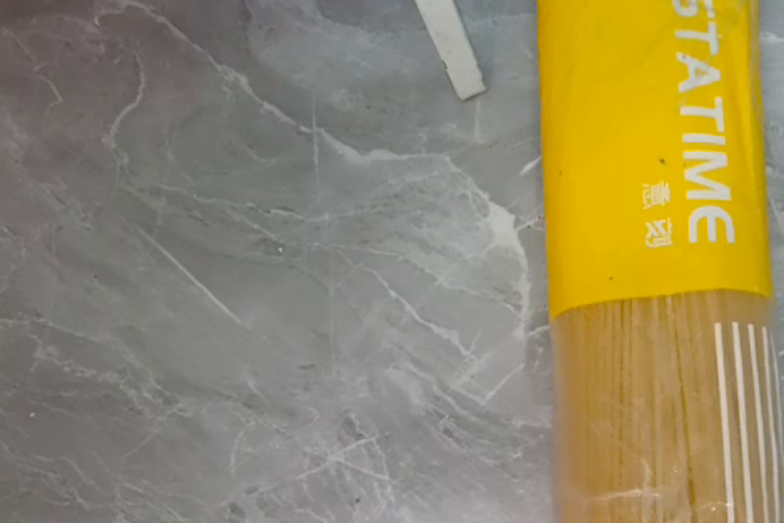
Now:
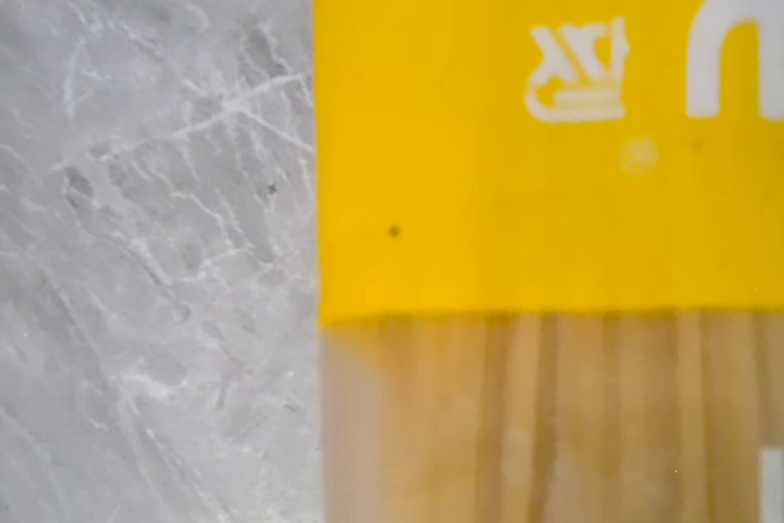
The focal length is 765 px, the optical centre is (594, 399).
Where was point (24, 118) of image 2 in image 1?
[203, 478]
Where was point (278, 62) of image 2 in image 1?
[359, 433]
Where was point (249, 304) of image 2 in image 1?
out of view
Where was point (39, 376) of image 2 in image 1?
out of view
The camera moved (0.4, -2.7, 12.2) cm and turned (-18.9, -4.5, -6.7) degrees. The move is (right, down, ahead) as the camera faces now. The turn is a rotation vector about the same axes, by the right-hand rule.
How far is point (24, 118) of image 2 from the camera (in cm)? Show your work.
In image 1: (203, 478)
Lens distortion: small, but non-square pixels can throw off triangulation
Estimated depth: about 16.8 cm
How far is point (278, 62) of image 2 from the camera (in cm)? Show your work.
In image 1: (359, 433)
Lens distortion: small, but non-square pixels can throw off triangulation
Estimated depth: about 15.6 cm
